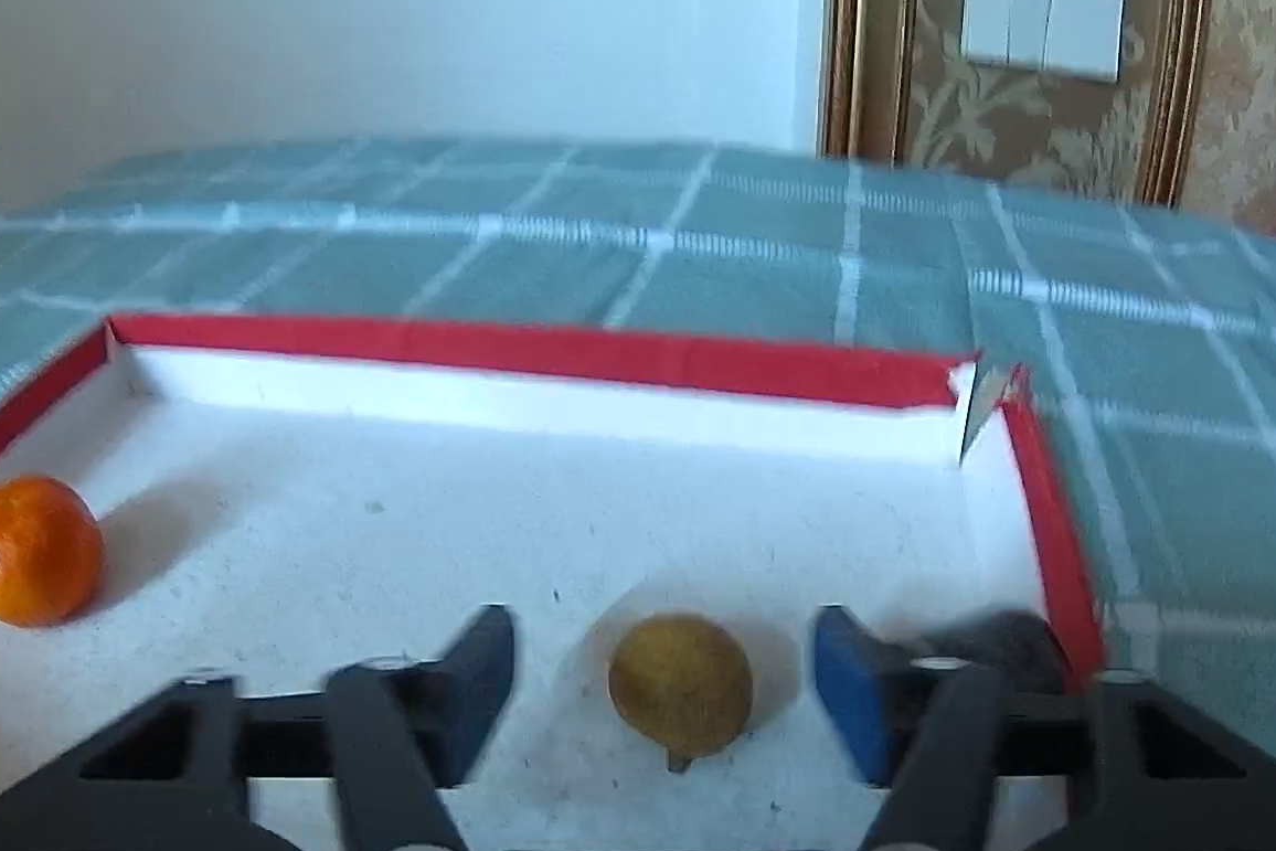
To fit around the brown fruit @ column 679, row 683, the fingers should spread 3.2 cm.
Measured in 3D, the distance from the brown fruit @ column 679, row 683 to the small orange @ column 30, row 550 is 17.1 cm.
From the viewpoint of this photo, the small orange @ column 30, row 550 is 16.8 cm away.
